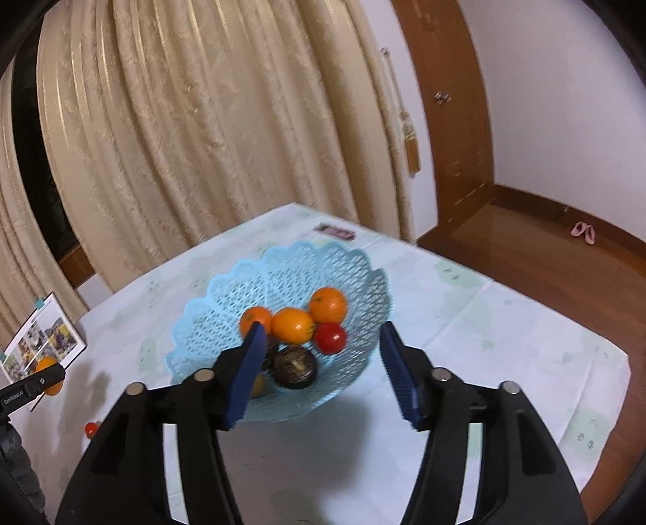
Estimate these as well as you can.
depth to pixel (405,71):
934 millimetres
depth to pixel (240,312):
277 millimetres
depth to pixel (516,241):
1365 millimetres
depth to pixel (493,276):
1204 millimetres
depth to pixel (221,378):
77 millimetres
depth to pixel (456,124):
1273 millimetres
